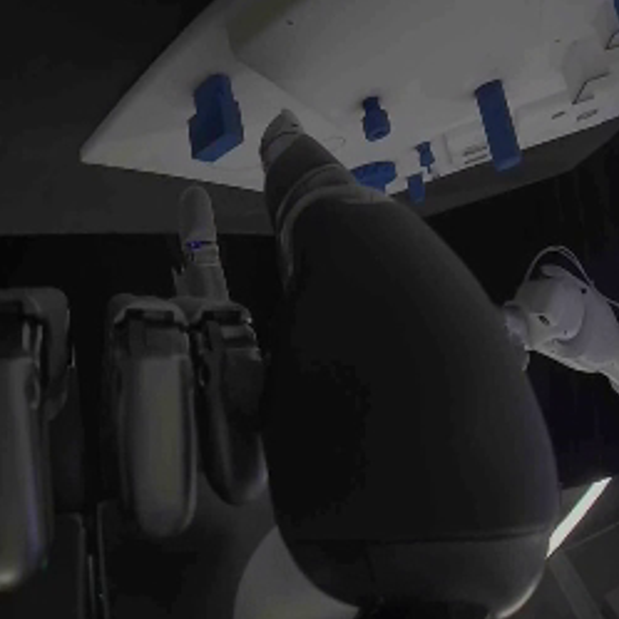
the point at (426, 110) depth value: 0.17 m.
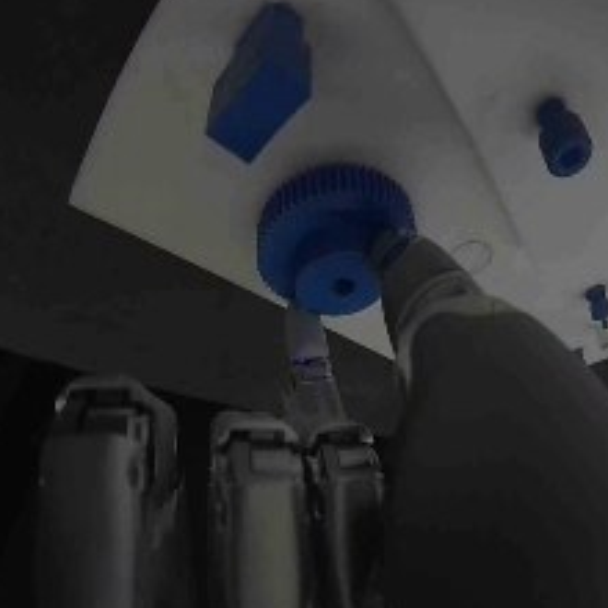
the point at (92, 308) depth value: 0.19 m.
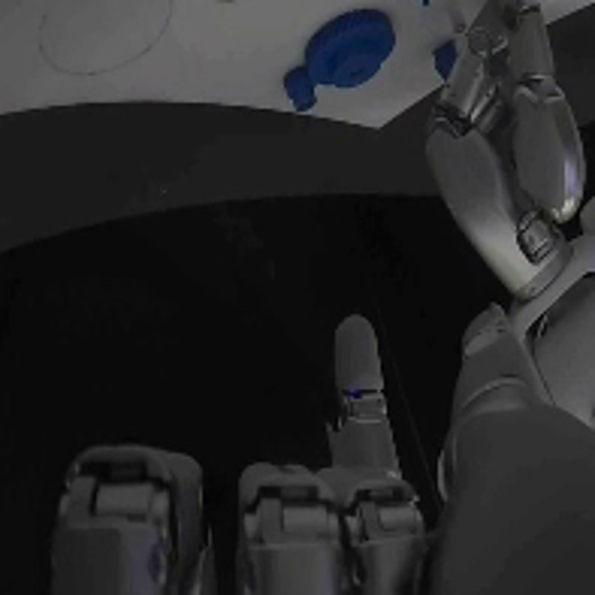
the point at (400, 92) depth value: 0.37 m.
